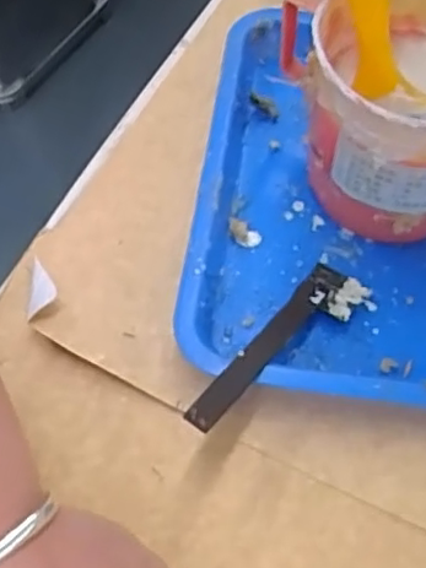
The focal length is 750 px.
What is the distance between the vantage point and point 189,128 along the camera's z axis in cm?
51.2

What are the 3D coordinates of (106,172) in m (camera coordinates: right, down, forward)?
(-0.071, -0.075, 0.501)

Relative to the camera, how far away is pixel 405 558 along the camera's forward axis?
38.6cm

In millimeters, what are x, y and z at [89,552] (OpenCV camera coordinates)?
(-53, 115, 329)

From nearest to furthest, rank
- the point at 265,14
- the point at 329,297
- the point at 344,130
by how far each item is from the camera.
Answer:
the point at 344,130 < the point at 329,297 < the point at 265,14

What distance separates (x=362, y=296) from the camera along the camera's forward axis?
0.45 meters

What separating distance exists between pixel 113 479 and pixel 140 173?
200 mm

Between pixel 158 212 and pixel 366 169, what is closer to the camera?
pixel 366 169

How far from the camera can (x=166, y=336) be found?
1.480 feet

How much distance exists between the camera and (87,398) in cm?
43.0

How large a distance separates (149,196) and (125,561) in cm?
23.5

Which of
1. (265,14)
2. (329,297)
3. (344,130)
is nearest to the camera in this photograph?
(344,130)

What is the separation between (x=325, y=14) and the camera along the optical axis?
398 millimetres

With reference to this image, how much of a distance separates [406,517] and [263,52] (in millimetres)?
328

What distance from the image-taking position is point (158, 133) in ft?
1.68

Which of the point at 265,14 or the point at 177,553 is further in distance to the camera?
the point at 265,14

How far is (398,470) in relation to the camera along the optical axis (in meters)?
0.41

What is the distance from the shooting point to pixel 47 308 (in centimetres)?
43.9

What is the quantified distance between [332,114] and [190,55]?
179 millimetres

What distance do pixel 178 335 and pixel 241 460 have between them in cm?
7.6

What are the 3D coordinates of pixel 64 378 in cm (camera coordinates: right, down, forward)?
(-8.5, 5.4, 43.5)

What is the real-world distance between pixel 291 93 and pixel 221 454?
0.837 ft

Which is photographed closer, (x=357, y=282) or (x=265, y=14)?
(x=357, y=282)
